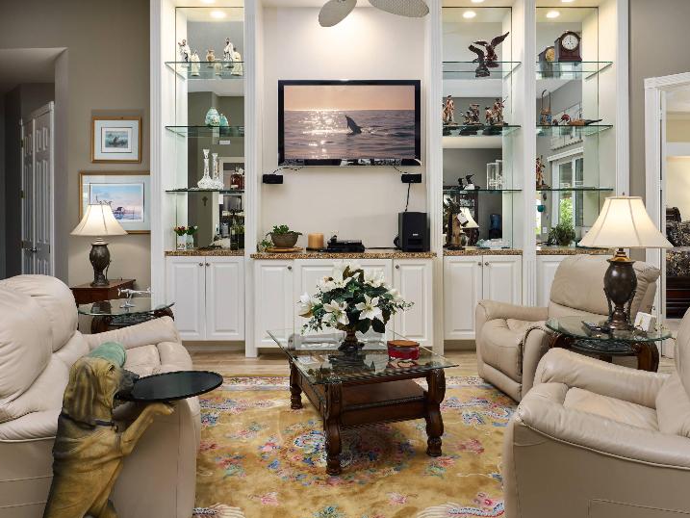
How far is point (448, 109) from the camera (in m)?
4.683
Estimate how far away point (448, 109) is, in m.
4.683
